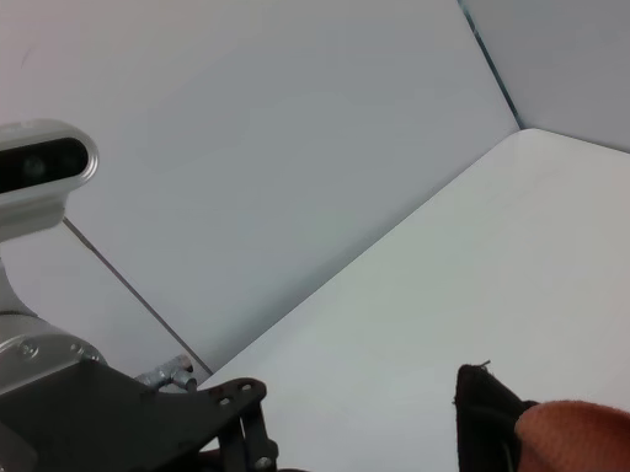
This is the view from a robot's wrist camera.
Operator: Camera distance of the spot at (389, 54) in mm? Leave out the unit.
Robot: 718
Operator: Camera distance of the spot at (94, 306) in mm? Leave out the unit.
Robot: 701
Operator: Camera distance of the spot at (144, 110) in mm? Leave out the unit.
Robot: 657
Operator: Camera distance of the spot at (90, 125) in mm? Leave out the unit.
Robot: 644
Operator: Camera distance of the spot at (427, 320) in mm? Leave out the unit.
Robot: 605
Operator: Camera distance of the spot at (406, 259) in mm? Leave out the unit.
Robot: 692
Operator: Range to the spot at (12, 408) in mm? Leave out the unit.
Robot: 261
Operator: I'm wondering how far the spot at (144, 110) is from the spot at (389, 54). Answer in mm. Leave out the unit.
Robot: 237
